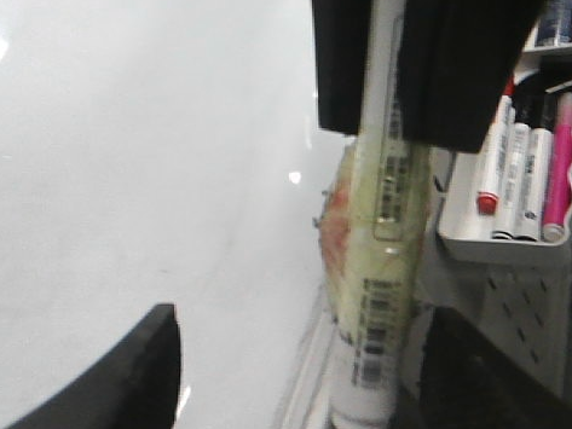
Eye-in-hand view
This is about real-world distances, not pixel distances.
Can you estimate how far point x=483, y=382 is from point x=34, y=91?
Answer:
Roughly 22 cm in a straight line.
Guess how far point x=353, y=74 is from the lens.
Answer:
12 cm from the camera.
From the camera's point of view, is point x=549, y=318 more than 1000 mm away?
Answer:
No
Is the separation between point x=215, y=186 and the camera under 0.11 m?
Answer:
No
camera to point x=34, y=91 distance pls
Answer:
About 25 cm.
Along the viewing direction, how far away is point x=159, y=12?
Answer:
That's 28 cm.
